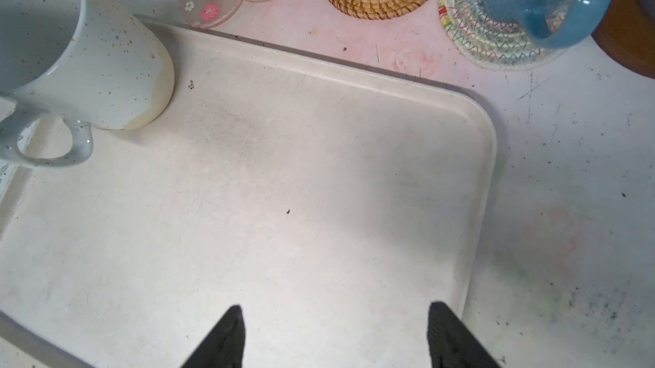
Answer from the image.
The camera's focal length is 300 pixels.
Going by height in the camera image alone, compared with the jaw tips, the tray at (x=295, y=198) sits higher.
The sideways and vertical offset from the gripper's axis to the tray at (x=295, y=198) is 2.8 cm left and 4.8 cm down.
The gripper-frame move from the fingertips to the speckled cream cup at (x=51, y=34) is 21.7 cm left, 5.9 cm up and 17.6 cm forward.
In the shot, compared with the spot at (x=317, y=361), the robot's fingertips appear higher.
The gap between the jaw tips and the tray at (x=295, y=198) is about 13.7 cm.
